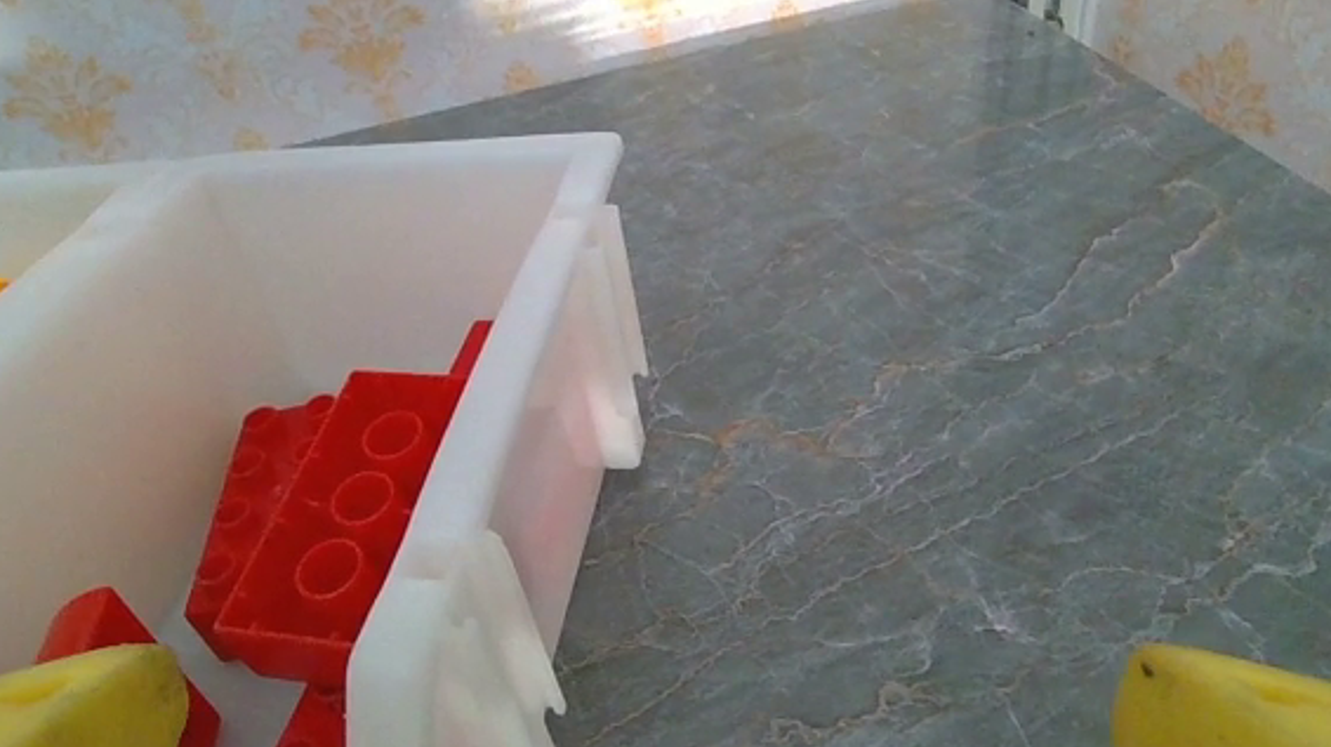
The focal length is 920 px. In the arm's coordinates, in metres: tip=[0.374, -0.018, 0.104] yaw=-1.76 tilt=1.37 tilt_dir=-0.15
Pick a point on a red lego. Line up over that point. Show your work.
Red lego: at (274, 437)
Spot straight below the gripper: below the picture
Offset right in the picture ~ -0.099 m
Offset up in the picture ~ 0.107 m
Picture right, in the arm's axes = (cos(yaw), sin(yaw)) = (cos(-1.76), sin(-1.76)) = (-0.188, -0.982)
Picture up, in the arm's axes = (-sin(yaw), cos(yaw)) = (0.982, -0.188)
Move = offset right * picture right + offset up * picture up = -0.099 * (-0.188, -0.982) + 0.107 * (0.982, -0.188) = (0.124, 0.077) m
New position = tip + move = (0.374, -0.018) + (0.124, 0.077) = (0.498, 0.059) m
Length of the move = sqrt(0.124**2 + 0.077**2) = 0.146 m
Lined up to begin with (within 0.02 m)? 0.146 >= 0.02, so no
